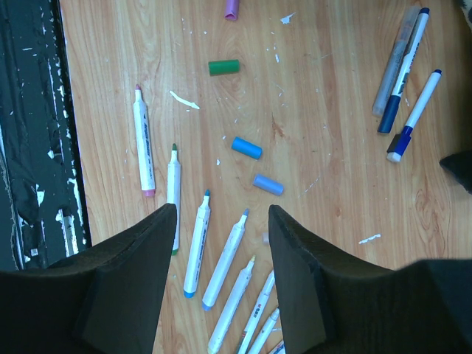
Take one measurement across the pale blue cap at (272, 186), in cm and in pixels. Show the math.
Real size ≈ 3.3 cm
Edges: (254, 178), (283, 191)
Size in the image = √((283 - 254)² + (191 - 178)²) = 32 px
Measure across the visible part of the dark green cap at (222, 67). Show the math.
Real size ≈ 3.1 cm
Edges: (208, 68), (239, 66)
Size in the image = √((239 - 208)² + (68 - 66)²) = 31 px
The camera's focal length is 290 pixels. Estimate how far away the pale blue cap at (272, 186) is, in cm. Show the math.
Distance = focal length × real size / size in the image = 290 × 3.3 / 32 = 29.9 cm
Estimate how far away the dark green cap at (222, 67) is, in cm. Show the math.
Distance = focal length × real size / size in the image = 290 × 3.1 / 31 = 29.0 cm
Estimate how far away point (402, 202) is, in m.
0.32
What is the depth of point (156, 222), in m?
0.12
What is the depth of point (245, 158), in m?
0.30
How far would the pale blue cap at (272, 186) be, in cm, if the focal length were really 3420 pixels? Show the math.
Distance = focal length × real size / size in the image = 3420 × 3.3 / 32 = 352.7 cm
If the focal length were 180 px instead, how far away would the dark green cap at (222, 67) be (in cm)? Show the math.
Distance = focal length × real size / size in the image = 180 × 3.1 / 31 = 18.0 cm
